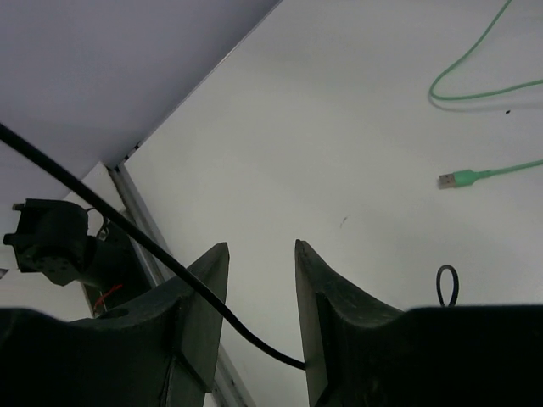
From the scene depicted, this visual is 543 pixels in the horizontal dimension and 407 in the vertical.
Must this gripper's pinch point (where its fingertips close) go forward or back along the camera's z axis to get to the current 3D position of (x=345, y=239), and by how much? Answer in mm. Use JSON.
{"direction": "forward", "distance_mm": 194}

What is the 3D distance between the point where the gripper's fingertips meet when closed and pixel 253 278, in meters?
0.236

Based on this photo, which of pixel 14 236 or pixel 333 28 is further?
pixel 333 28

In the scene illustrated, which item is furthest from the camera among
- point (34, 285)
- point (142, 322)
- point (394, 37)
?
point (34, 285)

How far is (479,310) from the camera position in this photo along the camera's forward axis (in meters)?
0.033

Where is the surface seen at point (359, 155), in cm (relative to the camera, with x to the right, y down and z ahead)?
(9.8, -5.7, 38.2)

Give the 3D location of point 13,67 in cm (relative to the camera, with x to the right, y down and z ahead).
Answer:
(-41.0, -21.9, 52.4)

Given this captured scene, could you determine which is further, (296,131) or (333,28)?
(333,28)

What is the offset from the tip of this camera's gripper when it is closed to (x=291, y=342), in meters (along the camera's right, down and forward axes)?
(0.023, 0.112, 0.173)

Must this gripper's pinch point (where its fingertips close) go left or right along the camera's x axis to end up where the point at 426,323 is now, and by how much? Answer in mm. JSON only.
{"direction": "right", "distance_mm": 20}

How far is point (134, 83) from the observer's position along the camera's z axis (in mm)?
631

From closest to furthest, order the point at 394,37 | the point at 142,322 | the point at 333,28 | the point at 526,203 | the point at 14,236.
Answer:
the point at 142,322 → the point at 526,203 → the point at 14,236 → the point at 394,37 → the point at 333,28

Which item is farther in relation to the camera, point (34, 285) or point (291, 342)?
point (34, 285)

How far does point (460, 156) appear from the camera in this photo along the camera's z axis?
32.4 centimetres

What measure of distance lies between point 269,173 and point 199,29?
38.9cm

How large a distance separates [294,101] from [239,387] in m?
0.366

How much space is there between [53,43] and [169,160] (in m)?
0.261

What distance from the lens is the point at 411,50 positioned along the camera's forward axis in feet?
1.366

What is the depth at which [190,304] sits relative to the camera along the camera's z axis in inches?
3.21

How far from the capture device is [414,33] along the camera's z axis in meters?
0.427

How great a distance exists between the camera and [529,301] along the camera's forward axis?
9.75 inches

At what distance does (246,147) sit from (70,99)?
35.3cm

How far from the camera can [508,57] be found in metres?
0.348

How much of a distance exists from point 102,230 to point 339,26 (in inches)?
19.30

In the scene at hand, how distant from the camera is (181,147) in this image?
0.558 metres

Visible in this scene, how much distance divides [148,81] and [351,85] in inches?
16.10

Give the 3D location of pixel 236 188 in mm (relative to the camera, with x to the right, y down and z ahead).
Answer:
(-50, -23, 453)
